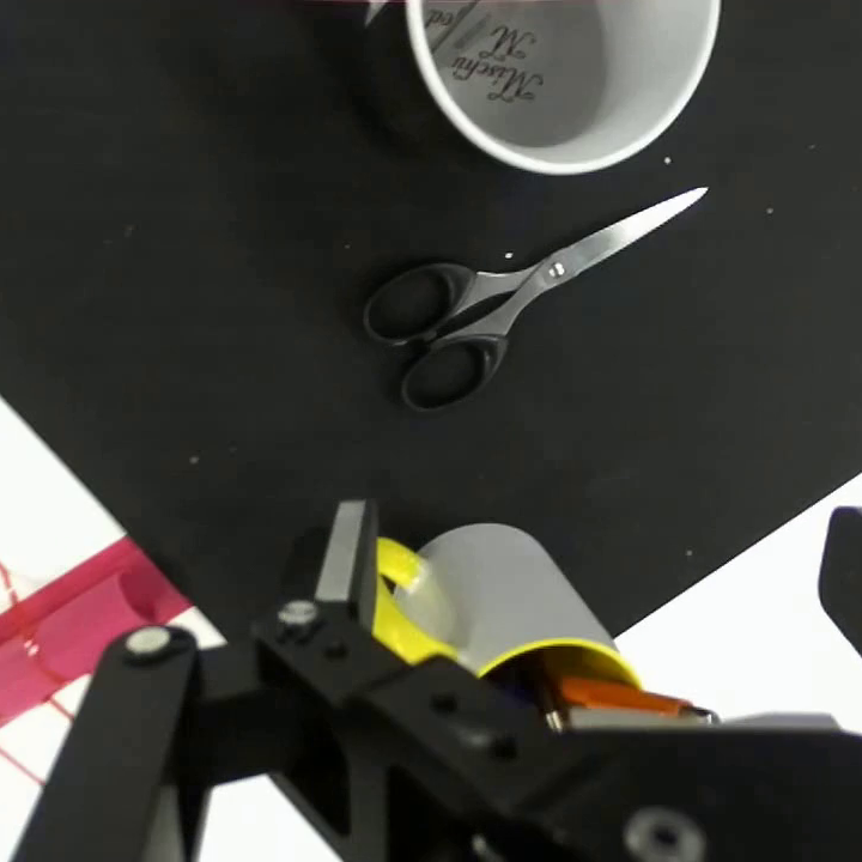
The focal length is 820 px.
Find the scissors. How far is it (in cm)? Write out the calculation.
Position in the image: (413, 313)
Edge pixels: (420, 343), (706, 190)
Size in the image = sqrt((706 - 420)^2 + (343 - 190)^2) = 324 px
Physical size ≈ 13.9 cm
Distance = focal length * physical size / size in the image = 820 * 13.9 / 324 = 35.2 cm
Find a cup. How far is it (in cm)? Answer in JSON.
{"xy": [562, 79], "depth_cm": 31.2}
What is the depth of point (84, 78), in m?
0.29
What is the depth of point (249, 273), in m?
0.32
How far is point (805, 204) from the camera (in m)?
0.36
